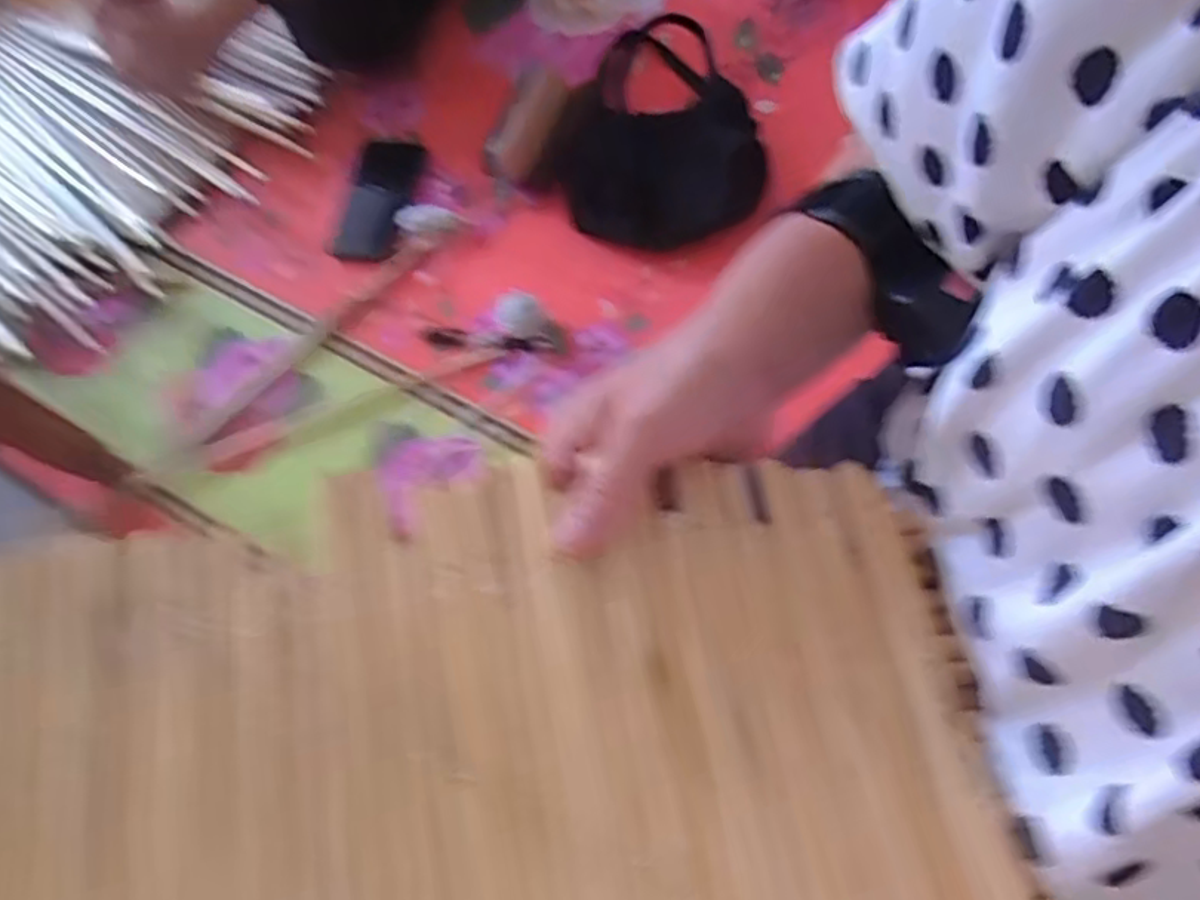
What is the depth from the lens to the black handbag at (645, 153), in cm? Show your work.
Edges: (624, 32), (721, 235)
Real size parallel to the image plane ≈ 24.8 cm
Size in pixels = √((721 − 624)² + (235 − 32)²) = 225 px
Focal length ≈ 840 px
Depth = focal length × real size ÷ size in pixels = 840 × 24.8 ÷ 225 = 92.6 cm
